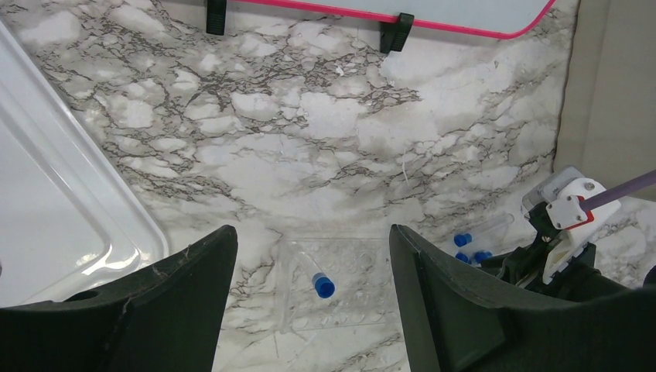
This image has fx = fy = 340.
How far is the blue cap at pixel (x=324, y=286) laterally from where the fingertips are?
0.3 cm to the right.
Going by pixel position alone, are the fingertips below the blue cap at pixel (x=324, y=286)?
No.
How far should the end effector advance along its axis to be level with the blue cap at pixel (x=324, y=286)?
1.9 cm.
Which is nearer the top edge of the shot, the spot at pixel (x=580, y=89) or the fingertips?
The spot at pixel (x=580, y=89).
